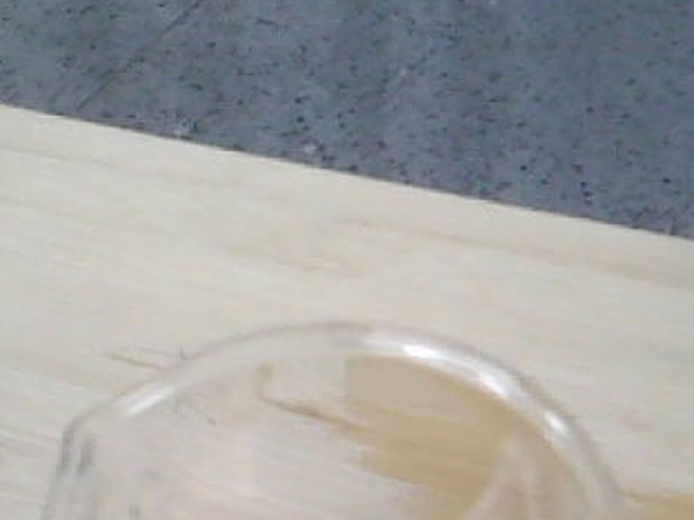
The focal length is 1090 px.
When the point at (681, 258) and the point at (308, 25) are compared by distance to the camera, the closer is the point at (681, 258).
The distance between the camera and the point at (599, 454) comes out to seventeen centimetres.
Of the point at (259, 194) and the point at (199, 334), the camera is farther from the point at (259, 194).
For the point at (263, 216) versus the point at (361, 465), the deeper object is the point at (263, 216).
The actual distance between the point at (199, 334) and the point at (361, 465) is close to seven centimetres.
